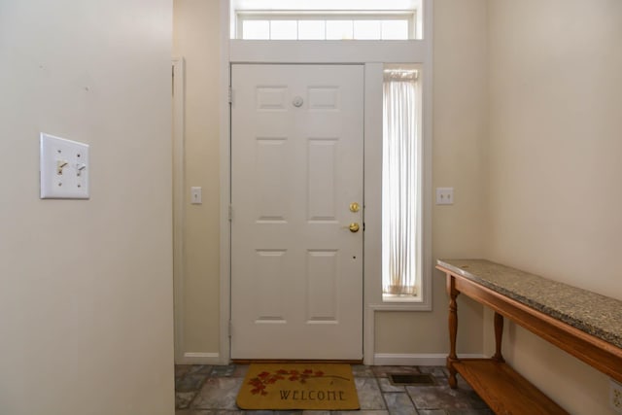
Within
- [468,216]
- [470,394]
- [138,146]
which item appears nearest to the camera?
[138,146]

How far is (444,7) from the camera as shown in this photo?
207 centimetres

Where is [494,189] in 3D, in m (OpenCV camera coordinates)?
(1.26, -0.13, 2.01)

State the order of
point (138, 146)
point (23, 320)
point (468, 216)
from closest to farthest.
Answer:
1. point (23, 320)
2. point (138, 146)
3. point (468, 216)

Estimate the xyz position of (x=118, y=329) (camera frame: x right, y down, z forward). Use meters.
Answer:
(-0.53, 0.34, 0.81)

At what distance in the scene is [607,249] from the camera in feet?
4.06

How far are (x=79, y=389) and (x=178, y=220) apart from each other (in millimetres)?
1497

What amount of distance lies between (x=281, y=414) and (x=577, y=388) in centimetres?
145

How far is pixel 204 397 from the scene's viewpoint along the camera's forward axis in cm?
175

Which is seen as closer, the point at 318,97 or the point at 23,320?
the point at 23,320

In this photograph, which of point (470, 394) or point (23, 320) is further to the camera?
point (470, 394)

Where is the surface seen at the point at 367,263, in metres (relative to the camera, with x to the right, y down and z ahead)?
(0.41, 0.40, 2.08)

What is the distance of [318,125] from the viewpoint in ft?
6.81

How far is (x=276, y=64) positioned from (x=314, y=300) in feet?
5.57

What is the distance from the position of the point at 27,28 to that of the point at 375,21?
2234 millimetres

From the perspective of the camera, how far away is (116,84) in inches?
31.3

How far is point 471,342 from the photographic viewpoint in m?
2.10

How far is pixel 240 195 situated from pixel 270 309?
0.84 m

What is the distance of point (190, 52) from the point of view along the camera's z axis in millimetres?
2080

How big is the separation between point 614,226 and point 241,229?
1.97 m

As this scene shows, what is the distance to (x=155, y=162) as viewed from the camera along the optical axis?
1.00 metres

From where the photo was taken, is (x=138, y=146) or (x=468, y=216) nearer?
(x=138, y=146)

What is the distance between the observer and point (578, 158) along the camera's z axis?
136cm
